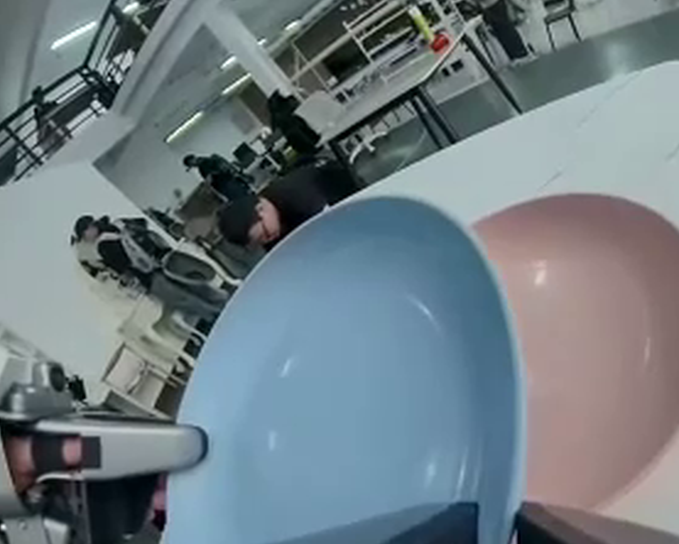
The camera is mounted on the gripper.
[INFO] distance from the surface at (645, 23) to the surface at (324, 106) (m): 3.32
[INFO] distance from the surface at (601, 270) to the surface at (197, 415) (m): 0.30
[INFO] distance from the surface at (591, 444) to the surface at (493, 116) (m): 3.07
